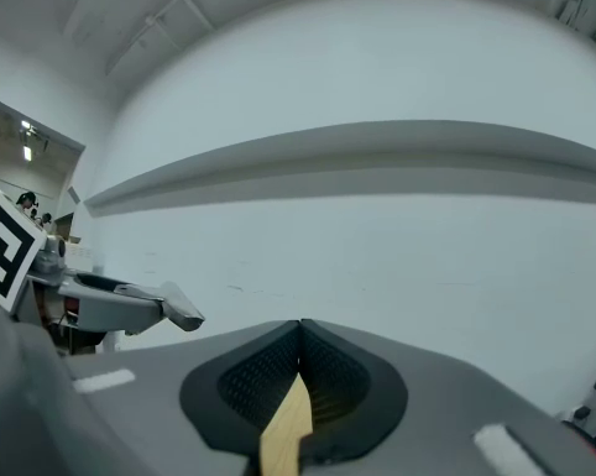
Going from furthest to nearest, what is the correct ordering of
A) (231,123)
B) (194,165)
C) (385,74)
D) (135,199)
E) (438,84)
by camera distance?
(135,199) > (194,165) > (231,123) > (385,74) > (438,84)

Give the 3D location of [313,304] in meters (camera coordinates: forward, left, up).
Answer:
(0.567, -0.048, -0.209)

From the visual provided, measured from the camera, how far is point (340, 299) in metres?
0.542

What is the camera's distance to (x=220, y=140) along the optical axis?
2.004ft

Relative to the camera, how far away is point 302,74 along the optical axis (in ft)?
1.795

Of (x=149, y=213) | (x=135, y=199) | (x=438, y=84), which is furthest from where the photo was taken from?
(x=135, y=199)

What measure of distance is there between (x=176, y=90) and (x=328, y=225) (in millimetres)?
1349

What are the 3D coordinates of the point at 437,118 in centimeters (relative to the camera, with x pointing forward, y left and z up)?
(36.8, -36.8, 31.4)

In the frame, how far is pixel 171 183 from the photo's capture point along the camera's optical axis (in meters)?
0.918

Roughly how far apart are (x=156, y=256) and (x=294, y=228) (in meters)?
0.797

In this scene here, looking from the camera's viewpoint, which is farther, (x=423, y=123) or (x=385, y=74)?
(x=385, y=74)

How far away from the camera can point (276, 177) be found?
683mm

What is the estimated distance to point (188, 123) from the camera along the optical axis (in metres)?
0.732

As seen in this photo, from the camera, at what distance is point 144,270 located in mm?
894

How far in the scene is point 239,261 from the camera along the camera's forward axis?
67.9 centimetres

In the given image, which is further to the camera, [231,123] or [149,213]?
[149,213]

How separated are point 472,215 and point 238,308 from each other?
845 mm

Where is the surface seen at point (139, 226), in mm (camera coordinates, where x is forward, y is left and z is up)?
(983, 1012, 60)

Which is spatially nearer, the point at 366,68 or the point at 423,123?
the point at 423,123

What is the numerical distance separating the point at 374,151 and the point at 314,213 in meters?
0.290

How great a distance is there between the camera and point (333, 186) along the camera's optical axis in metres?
0.603

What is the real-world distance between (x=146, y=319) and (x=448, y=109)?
2.372ft

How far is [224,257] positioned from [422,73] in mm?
956
